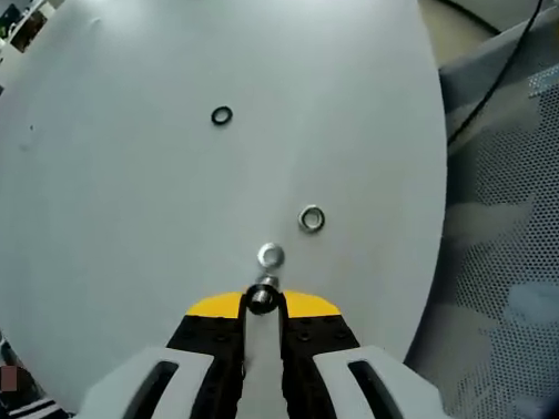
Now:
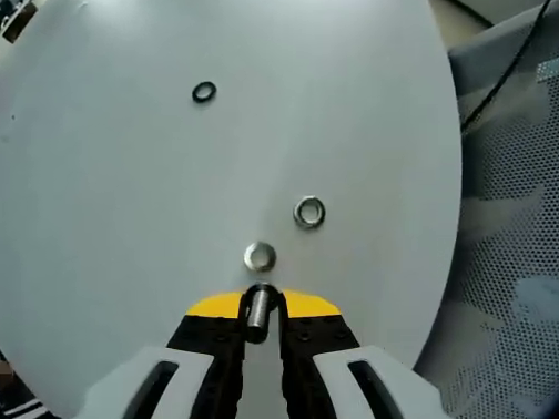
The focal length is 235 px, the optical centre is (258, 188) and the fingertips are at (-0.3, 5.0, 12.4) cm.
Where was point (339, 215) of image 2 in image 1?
[339, 222]
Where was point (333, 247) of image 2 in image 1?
[332, 251]
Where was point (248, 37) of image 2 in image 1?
[257, 60]
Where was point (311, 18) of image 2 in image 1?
[314, 39]
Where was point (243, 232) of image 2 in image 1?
[253, 238]
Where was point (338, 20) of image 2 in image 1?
[339, 41]
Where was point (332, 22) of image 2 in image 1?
[333, 43]
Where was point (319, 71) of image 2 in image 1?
[321, 93]
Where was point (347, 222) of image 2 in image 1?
[345, 228]
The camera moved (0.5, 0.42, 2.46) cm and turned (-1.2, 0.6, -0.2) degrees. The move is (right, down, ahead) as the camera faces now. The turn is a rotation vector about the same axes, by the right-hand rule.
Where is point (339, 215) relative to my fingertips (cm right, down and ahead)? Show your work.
Same point in image 1: (339, 222)
Lens distortion: small
Corrected for the turn = (339, 222) rotated by (1.2, -0.6, 0.2) degrees = (336, 217)
Disparity in x = 336 − 339 = -3 px, too small to triangulate
Estimated depth ≈ 13.9 cm
Right of the camera ≈ 5.1 cm
Down from the camera ≈ 1.7 cm
From the fingertips = (right, down, depth) − fingertips = (5.1, 1.7, 13.9) − (-0.3, 5.0, 12.4) = (5.4, -3.3, 1.5) cm
Between the fingers? no
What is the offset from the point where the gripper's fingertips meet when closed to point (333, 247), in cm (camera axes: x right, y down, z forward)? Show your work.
Same point in image 1: (332, 251)
Lens distortion: small
Corrected for the turn = (332, 251) rotated by (1.2, -0.6, 0.2) degrees = (329, 246)
Disparity in x = 329 − 333 = -4 px, too small to triangulate
Estimated depth ≈ 13.6 cm
Right of the camera ≈ 4.6 cm
Down from the camera ≈ 3.6 cm
From the fingertips = (right, down, depth) − fingertips = (4.6, 3.6, 13.6) − (-0.3, 5.0, 12.4) = (4.9, -1.4, 1.2) cm
Between the fingers? maybe
